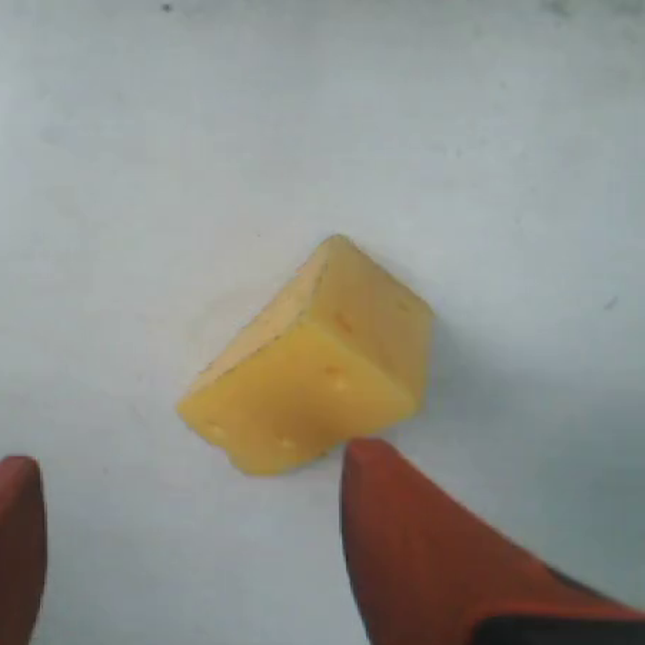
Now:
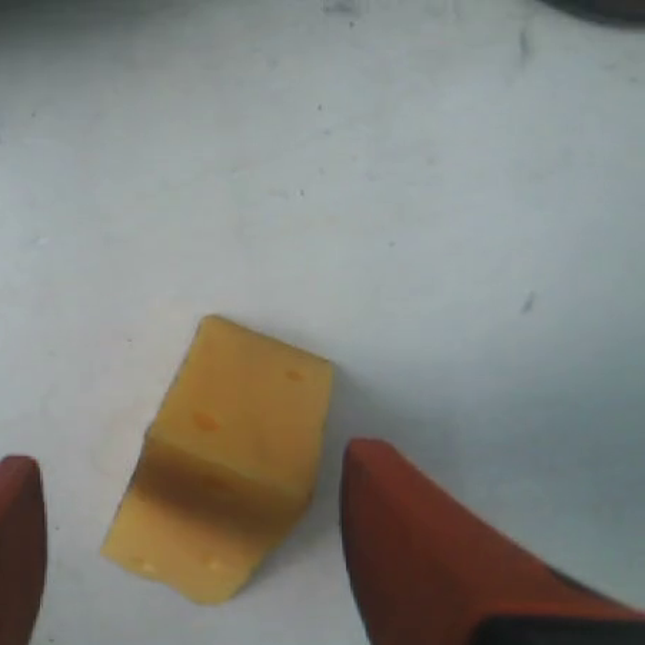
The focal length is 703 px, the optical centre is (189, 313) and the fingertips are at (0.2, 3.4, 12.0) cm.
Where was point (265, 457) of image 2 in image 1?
[387, 365]
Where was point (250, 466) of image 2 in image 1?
[375, 368]
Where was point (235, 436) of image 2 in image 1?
[364, 341]
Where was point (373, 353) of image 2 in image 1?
[467, 306]
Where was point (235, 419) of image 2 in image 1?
[364, 327]
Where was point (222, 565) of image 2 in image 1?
[294, 445]
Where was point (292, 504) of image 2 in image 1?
[403, 408]
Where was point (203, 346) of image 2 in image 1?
[336, 259]
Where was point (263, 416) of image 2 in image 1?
[384, 331]
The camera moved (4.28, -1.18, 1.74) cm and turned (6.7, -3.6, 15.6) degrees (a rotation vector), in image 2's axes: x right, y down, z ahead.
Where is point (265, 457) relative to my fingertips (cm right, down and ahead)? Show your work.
In image 1: (387, 365)
Lens distortion: small
With the camera's turn undone = (387, 365) rotated by (-6.7, 3.6, -15.6) degrees = (456, 386)
Disparity in x = 456 − 265 = 191 px
Pixels from centre = 456 − 189 = 267 px
Depth = (focal length × move right − pixels from centre × move ahead) ÷ disparity = (703 × 4.28 − 267 × 1.74) ÷ 191 = (3008.84 − 464.58) ÷ 191 = 2544.26 ÷ 191 = 13.3 cm
Right of the camera = (x − centre x) × depth ÷ focal length = (265 − 189) × 13.3 ÷ 703 = 1.4 cm
Down from the camera = (y − centre y) × depth ÷ focal length = (457 − 313) × 13.3 ÷ 703 = 2.7 cm
From the fingertips = (right, down, depth) − fingertips = (1.4, 2.7, 13.3) − (0.2, 3.4, 12.0) = (1.2, -0.7, 1.3) cm
Between the fingers? maybe
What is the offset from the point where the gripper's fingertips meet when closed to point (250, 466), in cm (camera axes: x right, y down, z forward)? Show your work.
In image 1: (375, 368)
Lens distortion: small
With the camera's turn undone = (375, 368) rotated by (-6.7, 3.6, -15.6) degrees = (445, 392)
Disparity in x = 445 − 250 = 195 px
Pixels from centre = 445 − 189 = 256 px
Depth = (focal length × move right − pixels from centre × move ahead) ÷ disparity = (703 × 4.28 − 256 × 1.74) ÷ 195 = (3008.84 − 445.44) ÷ 195 = 2563.4 ÷ 195 = 13.1 cm
Right of the camera = (x − centre x) × depth ÷ focal length = (250 − 189) × 13.1 ÷ 703 = 1.1 cm
Down from the camera = (y − centre y) × depth ÷ focal length = (466 − 313) × 13.1 ÷ 703 = 2.9 cm
From the fingertips = (right, down, depth) − fingertips = (1.1, 2.9, 13.1) − (0.2, 3.4, 12.0) = (0.9, -0.5, 1.1) cm
Between the fingers? maybe
